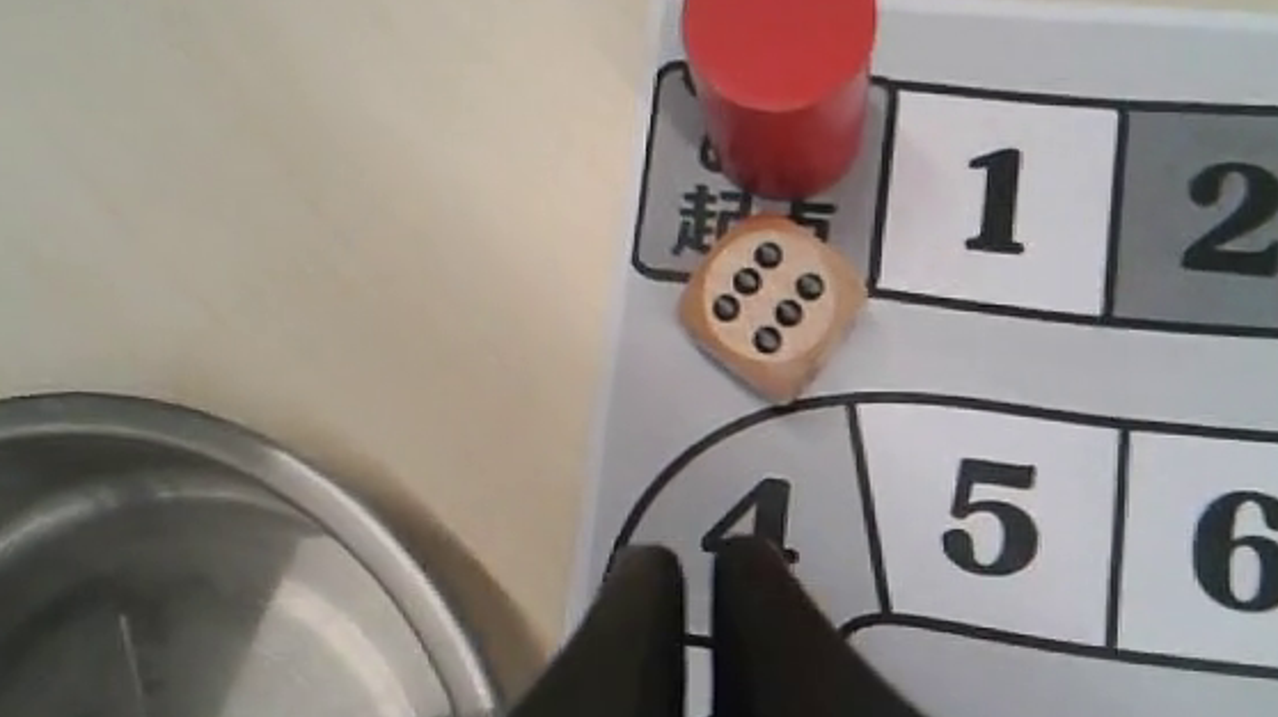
Input: the die how wide
Answer in a sentence.
Output: I'd say 2.9 centimetres.
Input: What's the z-distance of the die from the camera? Tell me briefly.
Output: About 21.4 centimetres.
Input: Distance of the steel bowl from the lens? Answer in a sentence.
Output: It's 20.5 centimetres away.
